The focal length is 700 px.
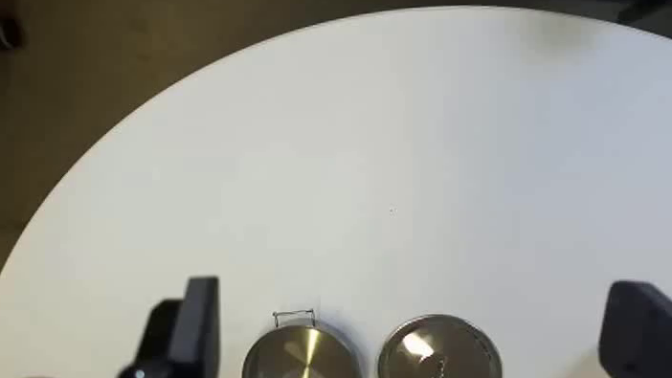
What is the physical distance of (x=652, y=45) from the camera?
0.54 metres

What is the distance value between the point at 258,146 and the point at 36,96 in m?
1.05

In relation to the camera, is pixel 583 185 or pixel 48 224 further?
pixel 48 224

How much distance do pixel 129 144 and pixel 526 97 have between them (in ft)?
1.09

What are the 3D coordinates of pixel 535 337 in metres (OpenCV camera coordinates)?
(0.161, 0.121, 0.580)

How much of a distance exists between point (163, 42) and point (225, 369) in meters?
0.94

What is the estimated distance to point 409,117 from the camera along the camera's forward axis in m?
0.57

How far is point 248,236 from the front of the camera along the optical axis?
0.60 m

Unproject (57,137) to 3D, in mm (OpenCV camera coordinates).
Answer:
(-595, -111, 1466)

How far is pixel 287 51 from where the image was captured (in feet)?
1.90

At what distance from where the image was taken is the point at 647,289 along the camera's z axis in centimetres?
15.7

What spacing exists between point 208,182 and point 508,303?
0.886 feet

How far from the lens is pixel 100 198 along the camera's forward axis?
0.62 m

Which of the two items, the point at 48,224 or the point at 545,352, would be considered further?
the point at 48,224

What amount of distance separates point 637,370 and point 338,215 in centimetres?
44.2

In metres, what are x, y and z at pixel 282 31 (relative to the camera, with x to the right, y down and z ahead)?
(-0.105, -0.305, 1.373)

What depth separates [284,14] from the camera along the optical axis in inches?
53.92

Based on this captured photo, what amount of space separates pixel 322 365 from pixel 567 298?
0.21 m

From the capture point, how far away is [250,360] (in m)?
0.61

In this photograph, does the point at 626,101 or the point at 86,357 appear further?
the point at 86,357

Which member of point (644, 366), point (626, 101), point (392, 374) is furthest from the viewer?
point (392, 374)

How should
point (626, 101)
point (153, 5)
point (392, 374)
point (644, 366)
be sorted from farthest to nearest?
point (153, 5), point (392, 374), point (626, 101), point (644, 366)

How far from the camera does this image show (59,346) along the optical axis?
64.1cm
